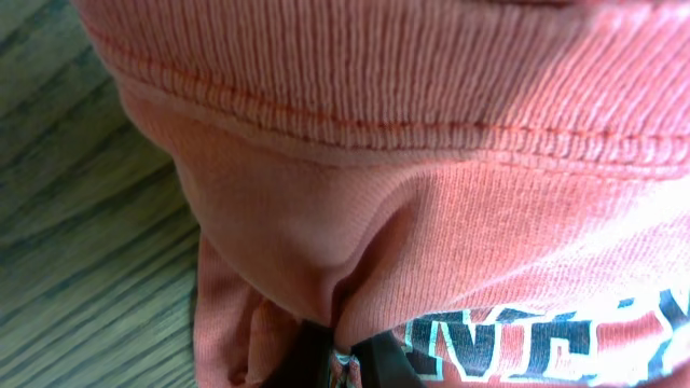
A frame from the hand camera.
Q: Can you tell how far pixel (482, 185) is from the camera? Answer in a sentence.
A: I'd say 2.5 inches.
Q: what depth is pixel (174, 246) at
Tell me briefly.
A: 3.5 inches, roughly.
Q: I'd like the distance from the camera to pixel (85, 122). Tell me briefly.
A: About 2.8 inches from the camera.
Q: Quick one: depth of pixel (202, 327)? Tell me briefly.
A: Roughly 3.9 inches.
Q: Give the 3D distance separating pixel (265, 180) and pixel (477, 163). Tell me briefly.
A: ~1.6 inches
Q: How far does pixel (55, 64) lie from the point of view of this shot? Answer in a sentence.
A: The camera is 2.6 inches from pixel (55, 64).
